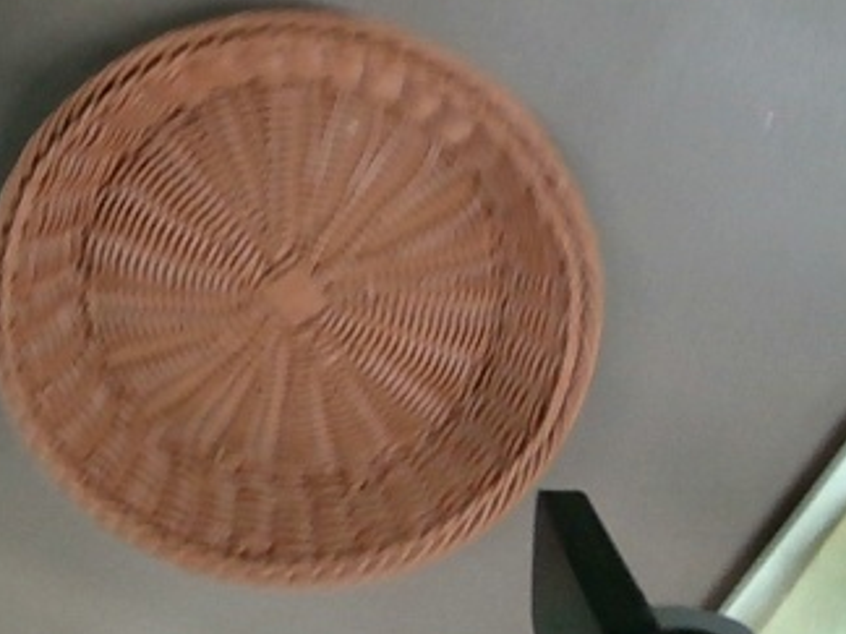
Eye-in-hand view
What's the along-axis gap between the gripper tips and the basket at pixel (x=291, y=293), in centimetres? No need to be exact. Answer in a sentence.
The along-axis distance from the fingertips to the basket at pixel (x=291, y=293) works out to 35 cm.
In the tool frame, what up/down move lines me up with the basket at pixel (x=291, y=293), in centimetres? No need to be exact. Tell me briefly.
It's 6 cm down in the gripper's frame.
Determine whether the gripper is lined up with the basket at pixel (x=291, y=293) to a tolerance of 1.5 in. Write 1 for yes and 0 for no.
0
